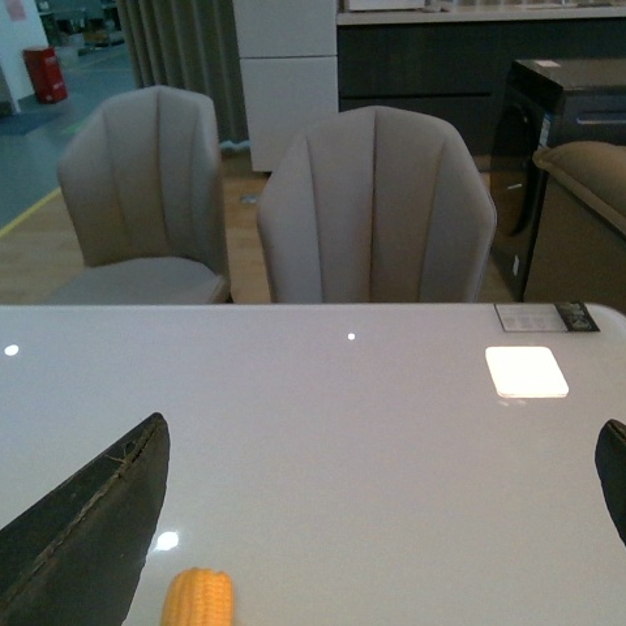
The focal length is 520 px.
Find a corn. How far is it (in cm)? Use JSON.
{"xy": [198, 600], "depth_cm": 36.0}
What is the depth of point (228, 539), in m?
0.47
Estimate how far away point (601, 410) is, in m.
0.62
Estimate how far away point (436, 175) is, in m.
1.00
